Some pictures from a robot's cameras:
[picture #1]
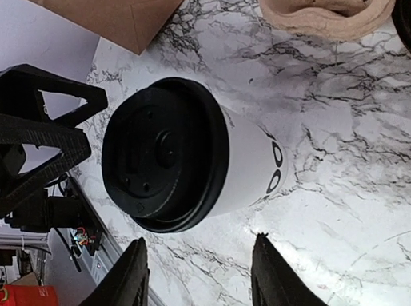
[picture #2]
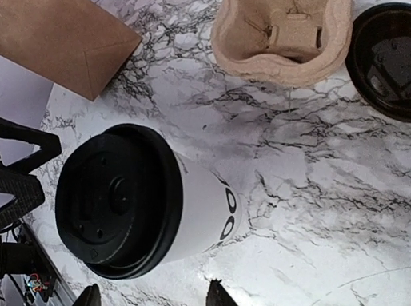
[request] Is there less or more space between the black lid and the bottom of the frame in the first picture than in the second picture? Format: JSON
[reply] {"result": "more"}
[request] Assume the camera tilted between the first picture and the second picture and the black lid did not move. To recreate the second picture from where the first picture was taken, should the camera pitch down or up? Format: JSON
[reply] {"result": "up"}
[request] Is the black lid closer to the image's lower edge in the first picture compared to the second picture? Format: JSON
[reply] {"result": "no"}
